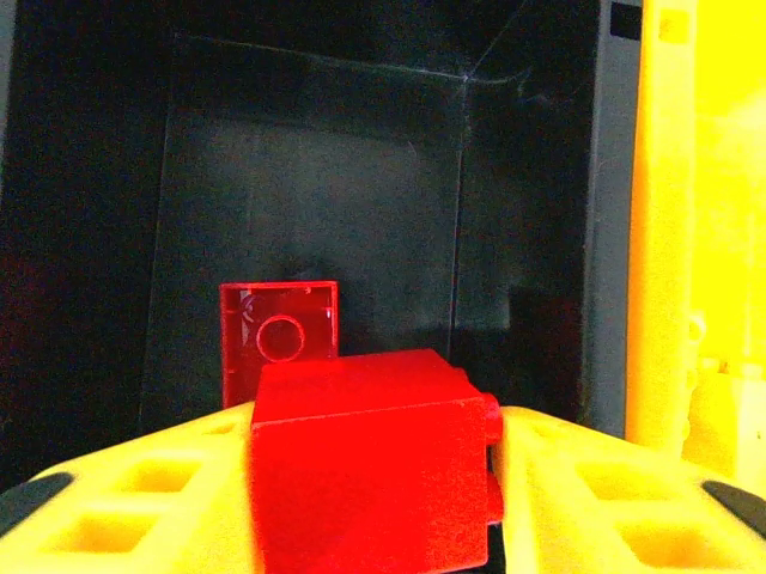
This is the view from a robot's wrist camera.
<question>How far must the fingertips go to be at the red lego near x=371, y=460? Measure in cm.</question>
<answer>approximately 1.7 cm</answer>
